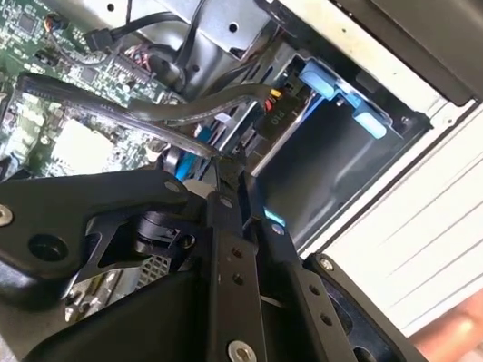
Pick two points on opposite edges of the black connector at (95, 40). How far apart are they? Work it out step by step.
Real span ≈ 1.9 cm
Endpoints: (87, 44), (111, 35)
Span in pixels = sqrt((111 - 87)^2 + (44 - 35)^2) = 26 px
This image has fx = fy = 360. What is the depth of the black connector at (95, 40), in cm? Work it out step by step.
Distance from the camera = focal length * real span / span in pixels = 360 * 1.9 / 26 = 26.3 cm
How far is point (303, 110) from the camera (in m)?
0.18
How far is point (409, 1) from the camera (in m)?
0.13
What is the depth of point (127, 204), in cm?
9.2
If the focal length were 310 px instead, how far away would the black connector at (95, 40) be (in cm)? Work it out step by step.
Distance from the camera = focal length * real span / span in pixels = 310 * 1.9 / 26 = 22.7 cm
